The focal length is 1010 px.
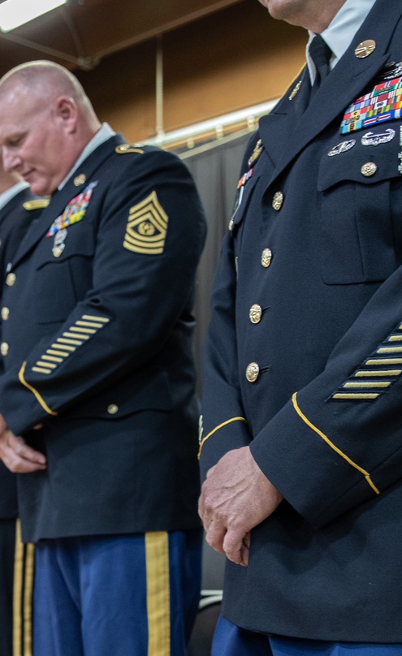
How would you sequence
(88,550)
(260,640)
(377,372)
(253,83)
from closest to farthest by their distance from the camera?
1. (377,372)
2. (260,640)
3. (88,550)
4. (253,83)

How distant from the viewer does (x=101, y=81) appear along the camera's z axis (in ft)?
22.3

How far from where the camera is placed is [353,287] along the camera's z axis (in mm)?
986

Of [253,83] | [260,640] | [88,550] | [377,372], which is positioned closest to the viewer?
[377,372]

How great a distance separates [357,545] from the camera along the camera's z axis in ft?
3.03

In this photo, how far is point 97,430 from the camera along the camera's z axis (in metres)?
1.64

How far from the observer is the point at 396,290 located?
0.92 m

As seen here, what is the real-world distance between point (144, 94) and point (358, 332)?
5.78m

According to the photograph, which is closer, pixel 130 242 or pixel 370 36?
pixel 370 36

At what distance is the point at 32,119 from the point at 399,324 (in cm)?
117

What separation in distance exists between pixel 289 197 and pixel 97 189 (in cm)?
77

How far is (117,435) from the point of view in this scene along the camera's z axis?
5.33 feet

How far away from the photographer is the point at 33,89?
189 cm

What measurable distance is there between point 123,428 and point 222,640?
1.97 feet

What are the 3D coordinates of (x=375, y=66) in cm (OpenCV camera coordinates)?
(17, -25, 103)

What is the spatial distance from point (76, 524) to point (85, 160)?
2.24ft

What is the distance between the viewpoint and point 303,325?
3.31 feet

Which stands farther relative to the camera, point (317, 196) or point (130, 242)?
point (130, 242)

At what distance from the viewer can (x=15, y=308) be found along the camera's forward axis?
1879 millimetres

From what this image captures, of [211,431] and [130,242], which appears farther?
[130,242]

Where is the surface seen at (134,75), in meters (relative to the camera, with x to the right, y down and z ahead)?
(-0.43, -1.58, 6.57)

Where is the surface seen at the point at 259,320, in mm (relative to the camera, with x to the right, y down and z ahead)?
(61, -7, 1067)

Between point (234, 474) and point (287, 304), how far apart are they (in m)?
0.18
